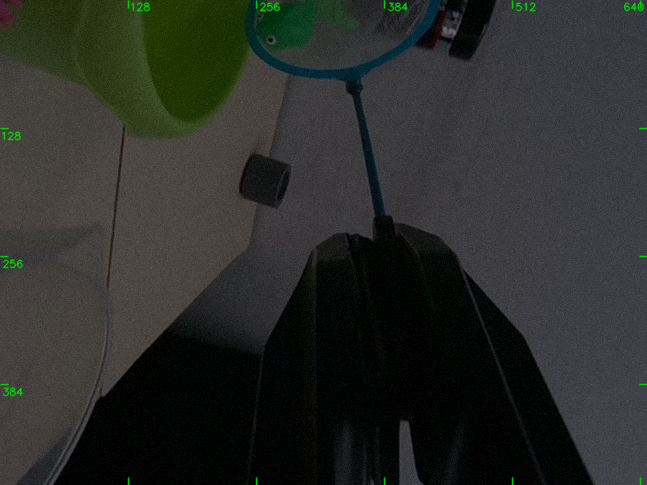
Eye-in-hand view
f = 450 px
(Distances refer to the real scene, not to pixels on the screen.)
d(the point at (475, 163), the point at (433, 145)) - 6.6 cm
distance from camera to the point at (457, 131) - 62.5 cm
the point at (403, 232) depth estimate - 8.5 cm
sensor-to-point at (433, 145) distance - 63.7 cm
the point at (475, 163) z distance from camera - 63.9 cm
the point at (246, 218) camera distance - 66.2 cm
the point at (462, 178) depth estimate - 65.0 cm
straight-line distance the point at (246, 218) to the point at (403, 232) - 59.3 cm
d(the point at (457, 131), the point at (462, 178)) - 6.9 cm
